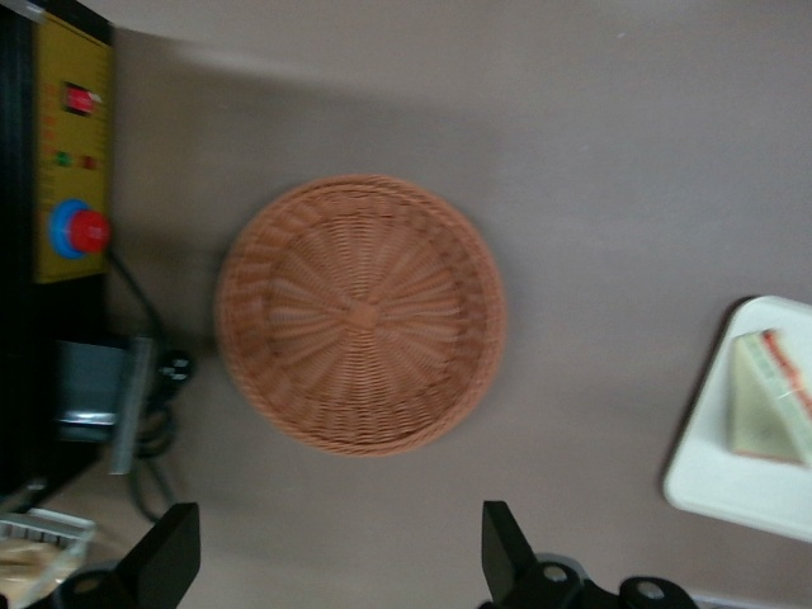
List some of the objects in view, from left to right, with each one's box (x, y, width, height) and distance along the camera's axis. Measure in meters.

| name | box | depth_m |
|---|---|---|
| clear plastic container | [0, 509, 96, 100] | 0.591 |
| black yellow control box | [0, 0, 113, 500] | 0.415 |
| round wicker basket | [216, 175, 290, 280] | 0.535 |
| white tray | [664, 296, 148, 246] | 0.580 |

